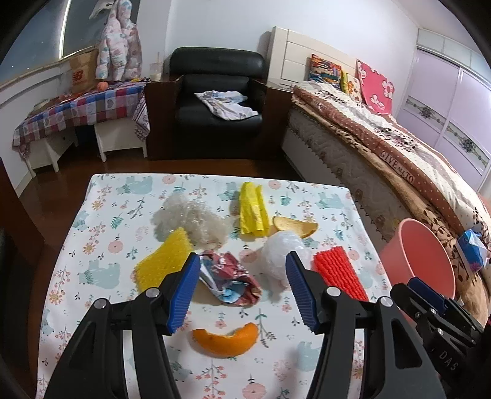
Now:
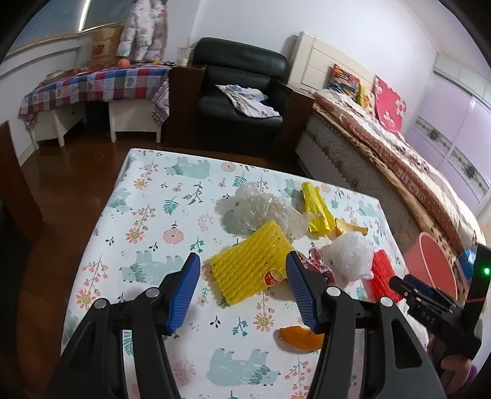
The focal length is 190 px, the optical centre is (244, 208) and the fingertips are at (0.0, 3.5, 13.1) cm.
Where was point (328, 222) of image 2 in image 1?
[263, 222]
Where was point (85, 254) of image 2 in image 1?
[56, 265]
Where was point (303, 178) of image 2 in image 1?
[247, 178]
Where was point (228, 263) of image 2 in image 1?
[146, 268]
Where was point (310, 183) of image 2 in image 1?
[250, 182]
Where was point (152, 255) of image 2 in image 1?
[99, 263]
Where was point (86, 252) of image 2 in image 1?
[56, 263]
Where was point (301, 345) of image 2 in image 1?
[216, 349]
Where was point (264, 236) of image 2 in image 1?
[170, 243]
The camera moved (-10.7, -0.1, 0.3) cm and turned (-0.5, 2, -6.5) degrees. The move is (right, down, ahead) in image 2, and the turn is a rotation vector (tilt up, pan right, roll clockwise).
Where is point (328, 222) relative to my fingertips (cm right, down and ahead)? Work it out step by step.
Same point in image 1: (263, 222)
Lens distortion: too large to triangulate
Depth: about 25.5 cm
Right of the camera: about 12.2 cm
Down from the camera: about 2.0 cm
From the fingertips = (right, down, depth) - fingertips = (12.2, 2.0, 25.5) - (0.0, 3.5, 13.1) = (12.2, -1.5, 12.4) cm
Would the fingertips close on that exact spot? no
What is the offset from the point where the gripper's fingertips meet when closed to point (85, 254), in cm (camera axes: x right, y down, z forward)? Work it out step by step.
Same point in image 1: (56, 265)
Lens distortion: too large to triangulate
Depth: about 14.2 cm
Right of the camera: about -16.6 cm
Down from the camera: about 4.8 cm
From the fingertips = (right, down, depth) - fingertips = (-16.6, 4.8, 14.2) - (0.0, 3.5, 13.1) = (-16.6, 1.3, 1.1) cm
Would the fingertips close on that exact spot? no
